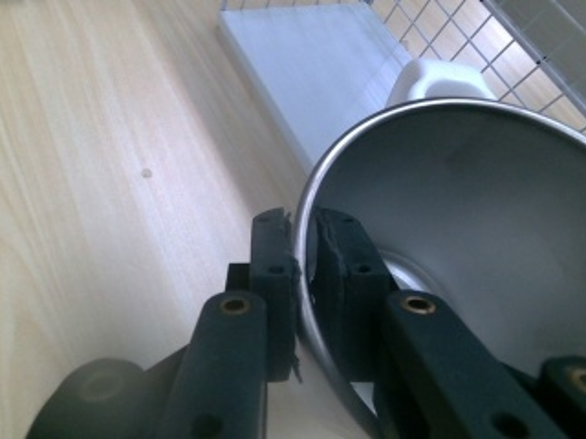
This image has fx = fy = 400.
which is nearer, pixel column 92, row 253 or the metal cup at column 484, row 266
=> the metal cup at column 484, row 266
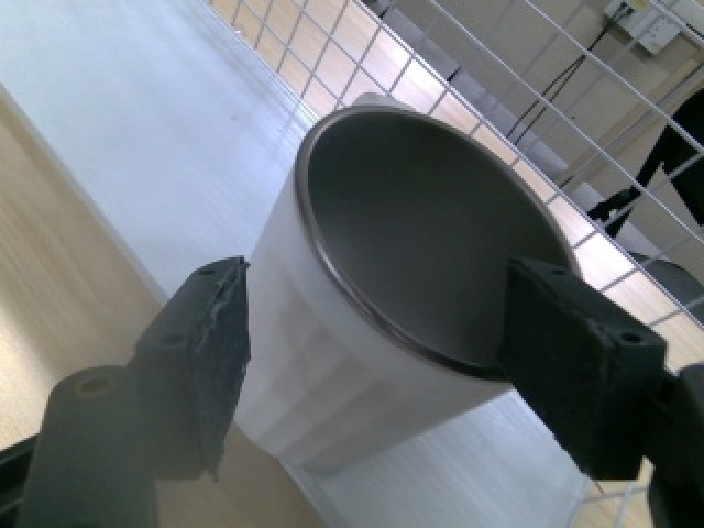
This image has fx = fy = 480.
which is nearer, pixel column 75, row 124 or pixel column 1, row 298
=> pixel column 1, row 298
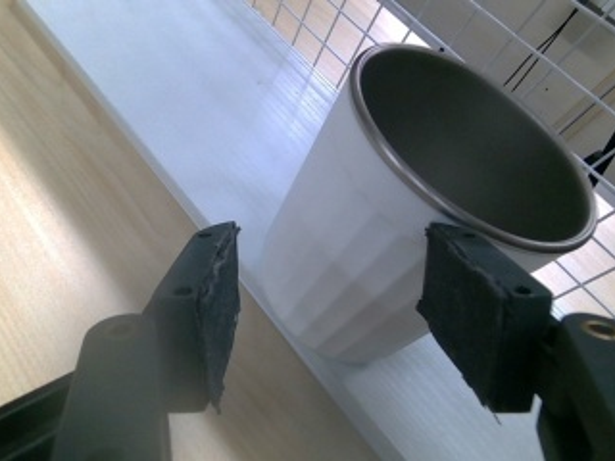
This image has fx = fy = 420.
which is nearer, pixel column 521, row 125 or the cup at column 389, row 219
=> the cup at column 389, row 219
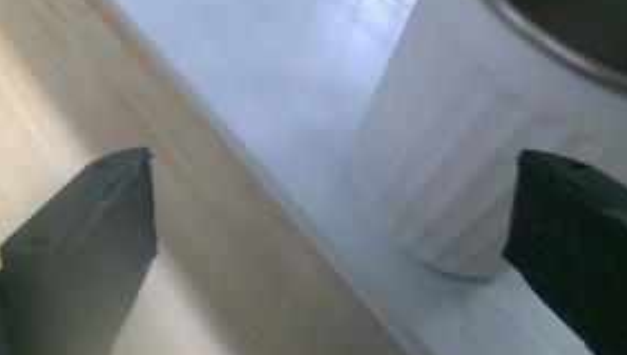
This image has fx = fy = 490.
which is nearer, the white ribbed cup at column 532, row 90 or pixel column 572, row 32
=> the white ribbed cup at column 532, row 90
